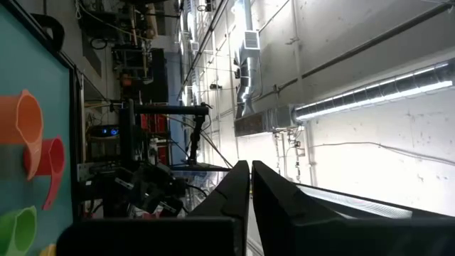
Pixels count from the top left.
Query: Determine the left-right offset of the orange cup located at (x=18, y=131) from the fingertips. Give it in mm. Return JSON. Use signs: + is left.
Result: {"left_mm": 317}
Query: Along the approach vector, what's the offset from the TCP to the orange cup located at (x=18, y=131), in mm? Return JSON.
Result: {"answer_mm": 211}
